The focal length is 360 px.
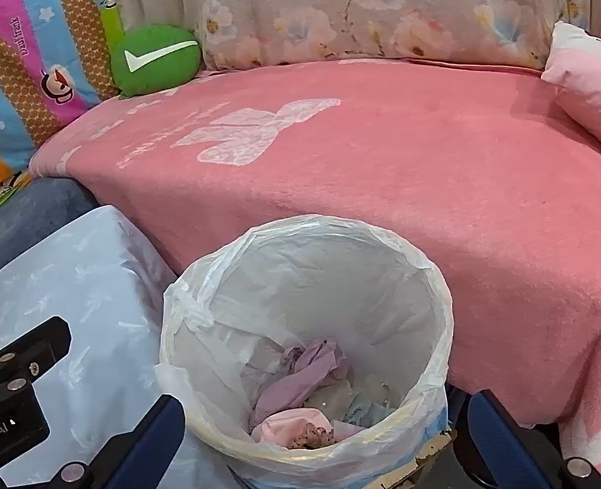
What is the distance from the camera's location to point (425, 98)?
56.5 centimetres

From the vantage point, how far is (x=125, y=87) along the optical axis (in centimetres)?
114.5

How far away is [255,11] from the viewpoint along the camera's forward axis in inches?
37.28

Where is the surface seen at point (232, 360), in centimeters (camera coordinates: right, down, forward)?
(-7.5, 12.3, 36.5)

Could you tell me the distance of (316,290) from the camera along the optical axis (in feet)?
1.350

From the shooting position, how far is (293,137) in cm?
50.6

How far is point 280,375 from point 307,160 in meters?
0.274

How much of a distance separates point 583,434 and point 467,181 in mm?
294

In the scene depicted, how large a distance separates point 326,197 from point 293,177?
59mm

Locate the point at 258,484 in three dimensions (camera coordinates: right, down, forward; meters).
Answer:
(-0.036, 0.182, 0.226)

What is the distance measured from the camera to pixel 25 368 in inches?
3.75

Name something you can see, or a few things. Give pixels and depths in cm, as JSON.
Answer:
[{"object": "pink blanket", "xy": [434, 175], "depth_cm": 36.8}, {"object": "lined trash bin", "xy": [308, 238], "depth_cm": 37.5}, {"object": "green cushion", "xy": [154, 59], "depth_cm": 110.6}]

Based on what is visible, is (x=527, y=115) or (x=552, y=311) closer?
(x=552, y=311)

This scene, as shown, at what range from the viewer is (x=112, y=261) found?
42.2 centimetres

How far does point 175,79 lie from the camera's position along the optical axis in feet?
3.796

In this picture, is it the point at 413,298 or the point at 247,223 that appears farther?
the point at 247,223

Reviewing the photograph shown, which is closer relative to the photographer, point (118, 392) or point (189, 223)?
point (118, 392)

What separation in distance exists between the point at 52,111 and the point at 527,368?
1412mm
